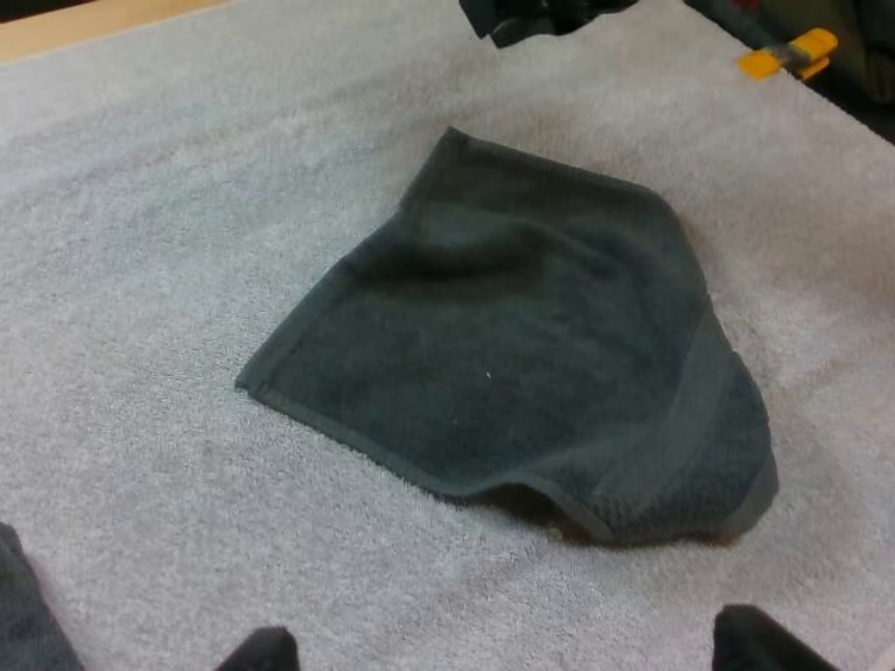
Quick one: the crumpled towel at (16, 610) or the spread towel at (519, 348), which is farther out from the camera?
spread towel
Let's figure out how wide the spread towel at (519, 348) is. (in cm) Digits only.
23
